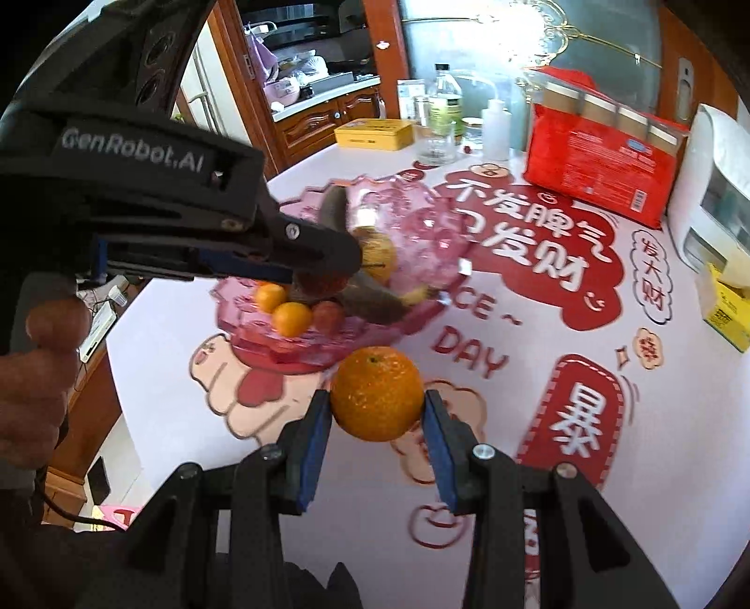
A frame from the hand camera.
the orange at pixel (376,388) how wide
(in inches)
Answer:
roughly 1.5 in
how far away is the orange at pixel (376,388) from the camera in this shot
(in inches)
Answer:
roughly 4.4 in
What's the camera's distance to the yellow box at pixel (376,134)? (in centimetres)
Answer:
roughly 54.2 cm
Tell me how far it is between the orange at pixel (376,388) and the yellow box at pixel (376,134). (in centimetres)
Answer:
roughly 62.0 cm
